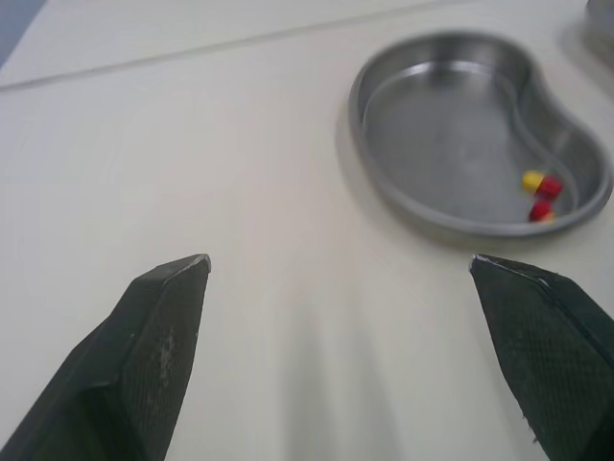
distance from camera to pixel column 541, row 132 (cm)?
approximately 23 cm
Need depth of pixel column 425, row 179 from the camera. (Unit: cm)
approximately 22 cm
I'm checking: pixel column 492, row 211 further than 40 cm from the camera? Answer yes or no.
no
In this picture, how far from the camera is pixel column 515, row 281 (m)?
approximately 0.08 m
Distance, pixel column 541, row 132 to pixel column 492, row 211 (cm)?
approximately 7 cm
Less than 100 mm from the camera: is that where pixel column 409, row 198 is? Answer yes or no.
no
